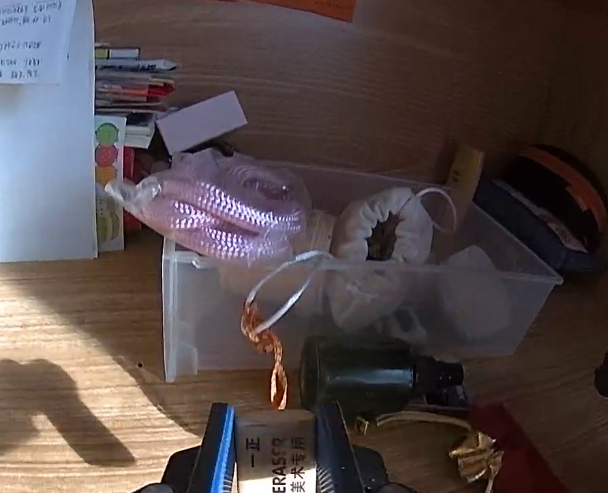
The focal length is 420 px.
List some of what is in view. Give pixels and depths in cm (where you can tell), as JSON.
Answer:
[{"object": "clear plastic bin", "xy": [345, 305]}, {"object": "wooden desk", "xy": [18, 414], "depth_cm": 16.0}]

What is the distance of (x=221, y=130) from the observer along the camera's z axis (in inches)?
13.30

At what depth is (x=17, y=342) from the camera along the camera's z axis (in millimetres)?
202

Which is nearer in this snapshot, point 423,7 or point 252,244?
point 252,244

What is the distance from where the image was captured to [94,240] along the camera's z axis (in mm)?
290

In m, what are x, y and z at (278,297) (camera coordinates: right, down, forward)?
(-0.012, 0.024, 0.197)

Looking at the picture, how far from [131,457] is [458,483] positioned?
16.0 centimetres

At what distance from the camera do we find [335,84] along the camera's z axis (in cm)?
42.4

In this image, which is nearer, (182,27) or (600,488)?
(600,488)

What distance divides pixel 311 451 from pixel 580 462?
0.695ft

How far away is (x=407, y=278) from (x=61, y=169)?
0.780ft

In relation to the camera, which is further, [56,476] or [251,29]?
[251,29]

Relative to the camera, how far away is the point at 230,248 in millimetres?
171

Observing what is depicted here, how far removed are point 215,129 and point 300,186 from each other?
12.2 centimetres

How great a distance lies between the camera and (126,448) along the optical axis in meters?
0.162

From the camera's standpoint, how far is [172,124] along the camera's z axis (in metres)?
0.323

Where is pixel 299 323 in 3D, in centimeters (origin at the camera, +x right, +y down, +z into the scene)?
(-0.2, 4.0, 21.3)

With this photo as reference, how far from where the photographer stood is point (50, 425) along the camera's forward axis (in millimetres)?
160
